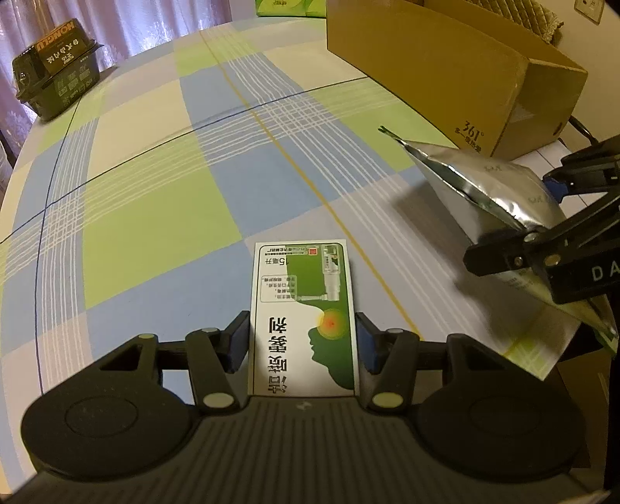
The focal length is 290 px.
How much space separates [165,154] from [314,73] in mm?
232

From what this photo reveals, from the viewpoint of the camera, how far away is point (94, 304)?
18.6cm

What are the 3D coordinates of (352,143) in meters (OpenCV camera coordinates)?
(0.047, -0.102, 0.267)

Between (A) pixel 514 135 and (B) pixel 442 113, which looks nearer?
(A) pixel 514 135

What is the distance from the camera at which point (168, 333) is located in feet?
0.576

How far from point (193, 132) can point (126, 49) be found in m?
1.331

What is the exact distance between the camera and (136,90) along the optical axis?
14.60 inches

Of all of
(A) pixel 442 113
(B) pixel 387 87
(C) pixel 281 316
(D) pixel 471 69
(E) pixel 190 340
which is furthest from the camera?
(B) pixel 387 87

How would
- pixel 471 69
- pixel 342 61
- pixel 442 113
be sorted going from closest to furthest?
pixel 471 69 → pixel 442 113 → pixel 342 61

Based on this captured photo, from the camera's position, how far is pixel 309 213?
0.734ft

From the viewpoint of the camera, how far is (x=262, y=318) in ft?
0.471

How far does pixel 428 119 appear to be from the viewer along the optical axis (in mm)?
285

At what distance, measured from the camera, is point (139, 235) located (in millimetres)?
220

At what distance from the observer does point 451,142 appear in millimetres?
269

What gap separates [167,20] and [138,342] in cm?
157.0

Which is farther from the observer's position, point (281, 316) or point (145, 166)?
point (145, 166)

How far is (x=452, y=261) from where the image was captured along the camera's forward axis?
0.196 metres

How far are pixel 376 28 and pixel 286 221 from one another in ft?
0.901

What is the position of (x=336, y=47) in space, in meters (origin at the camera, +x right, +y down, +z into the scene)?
(0.051, -0.317, 0.375)

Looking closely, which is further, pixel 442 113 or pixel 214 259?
pixel 442 113

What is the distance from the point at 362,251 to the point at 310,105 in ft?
0.654

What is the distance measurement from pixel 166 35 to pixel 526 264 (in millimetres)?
1622

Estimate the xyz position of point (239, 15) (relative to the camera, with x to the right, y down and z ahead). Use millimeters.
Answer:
(-306, -1098, 1015)
